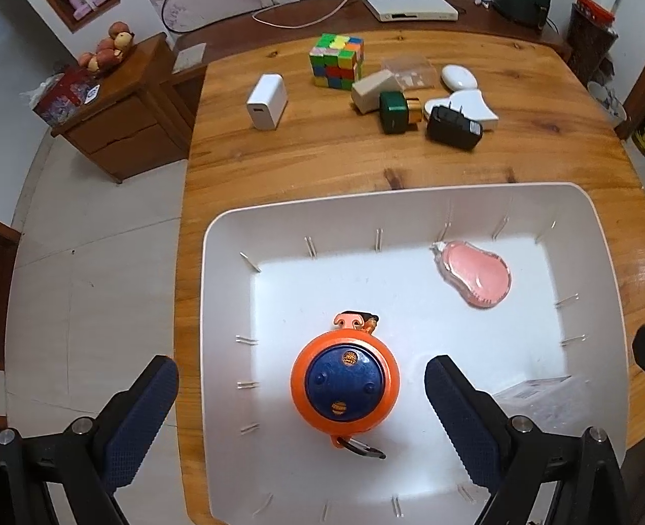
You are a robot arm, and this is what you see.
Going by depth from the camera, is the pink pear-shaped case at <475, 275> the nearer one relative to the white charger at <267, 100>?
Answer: Yes
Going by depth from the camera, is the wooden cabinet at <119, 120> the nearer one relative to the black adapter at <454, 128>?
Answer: No
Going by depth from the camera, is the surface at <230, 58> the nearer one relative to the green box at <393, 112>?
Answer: No
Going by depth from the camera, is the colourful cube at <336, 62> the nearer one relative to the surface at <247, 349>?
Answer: No
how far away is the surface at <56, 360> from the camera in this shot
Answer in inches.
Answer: ~38.7 in
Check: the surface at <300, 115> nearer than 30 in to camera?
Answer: Yes
